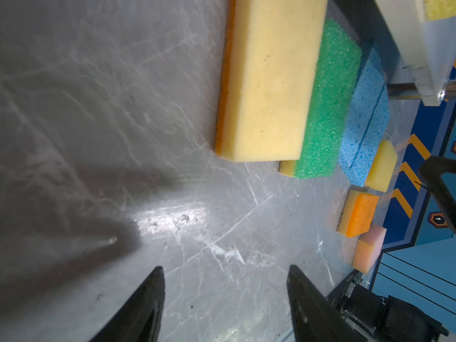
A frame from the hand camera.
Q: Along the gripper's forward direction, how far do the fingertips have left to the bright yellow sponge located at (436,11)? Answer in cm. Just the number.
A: 8.5
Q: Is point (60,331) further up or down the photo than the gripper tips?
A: down
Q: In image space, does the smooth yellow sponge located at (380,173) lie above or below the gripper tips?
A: above
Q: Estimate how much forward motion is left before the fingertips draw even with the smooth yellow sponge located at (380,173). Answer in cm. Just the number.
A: 21.8
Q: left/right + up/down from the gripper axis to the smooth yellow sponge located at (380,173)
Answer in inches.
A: 10.3 to the right, 2.5 down
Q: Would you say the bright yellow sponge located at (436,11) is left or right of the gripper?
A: right
